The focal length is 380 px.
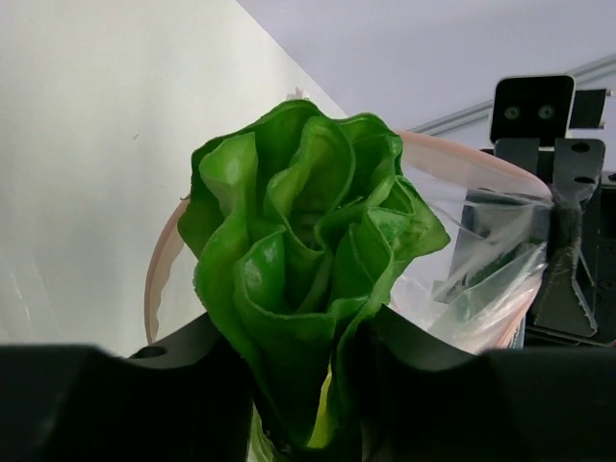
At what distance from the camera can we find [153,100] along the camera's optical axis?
1.238 feet

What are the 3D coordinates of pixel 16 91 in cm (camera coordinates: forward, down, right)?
(27.0, -10.4, -21.3)

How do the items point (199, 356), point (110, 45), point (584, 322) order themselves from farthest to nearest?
point (110, 45) → point (584, 322) → point (199, 356)

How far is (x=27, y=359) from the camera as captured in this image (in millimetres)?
32

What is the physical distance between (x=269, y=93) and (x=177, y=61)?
182 mm

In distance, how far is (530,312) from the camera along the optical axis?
0.155 metres

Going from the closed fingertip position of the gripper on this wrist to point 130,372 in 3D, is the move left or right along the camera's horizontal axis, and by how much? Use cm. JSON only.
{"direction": "left", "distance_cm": 1.8}

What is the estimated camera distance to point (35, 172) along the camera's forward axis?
26.7 centimetres

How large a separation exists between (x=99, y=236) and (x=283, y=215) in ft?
0.844

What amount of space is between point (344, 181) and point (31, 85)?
0.296 meters

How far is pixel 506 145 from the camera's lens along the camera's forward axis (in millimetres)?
202

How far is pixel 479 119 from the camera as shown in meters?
0.880

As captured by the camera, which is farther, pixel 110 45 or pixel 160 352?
pixel 110 45

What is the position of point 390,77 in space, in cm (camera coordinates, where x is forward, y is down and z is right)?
(76.3, -32.1, 16.5)

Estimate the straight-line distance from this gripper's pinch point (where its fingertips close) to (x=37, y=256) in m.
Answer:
0.215

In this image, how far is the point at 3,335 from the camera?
9.07 inches

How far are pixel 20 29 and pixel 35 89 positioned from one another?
48 mm

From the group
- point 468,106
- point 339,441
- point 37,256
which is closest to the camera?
point 339,441

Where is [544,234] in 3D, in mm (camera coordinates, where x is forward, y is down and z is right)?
(111, 0, 70)

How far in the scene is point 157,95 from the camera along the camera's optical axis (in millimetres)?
383

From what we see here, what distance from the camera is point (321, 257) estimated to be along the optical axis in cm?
9.7

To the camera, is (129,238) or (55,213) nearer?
(55,213)

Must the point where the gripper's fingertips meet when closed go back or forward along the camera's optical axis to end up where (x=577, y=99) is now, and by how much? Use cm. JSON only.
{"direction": "forward", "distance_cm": 6.7}

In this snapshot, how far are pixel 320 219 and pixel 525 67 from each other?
0.872 meters

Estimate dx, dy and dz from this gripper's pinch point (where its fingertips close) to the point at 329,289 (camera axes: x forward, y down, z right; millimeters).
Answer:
(-52, -5, 7)

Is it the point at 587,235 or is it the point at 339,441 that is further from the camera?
the point at 587,235

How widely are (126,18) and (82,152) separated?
0.165 meters
